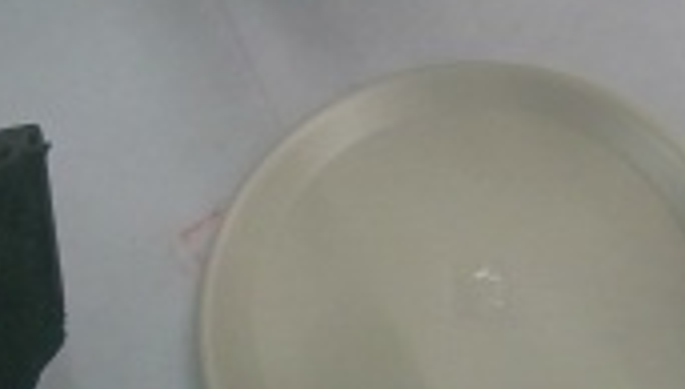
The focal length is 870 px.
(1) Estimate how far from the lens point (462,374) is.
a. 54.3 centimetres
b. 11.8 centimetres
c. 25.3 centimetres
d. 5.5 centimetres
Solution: b
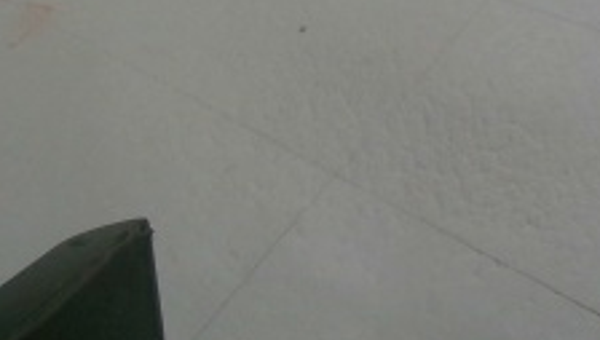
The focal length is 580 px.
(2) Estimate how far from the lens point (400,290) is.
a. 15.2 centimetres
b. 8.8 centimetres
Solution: a
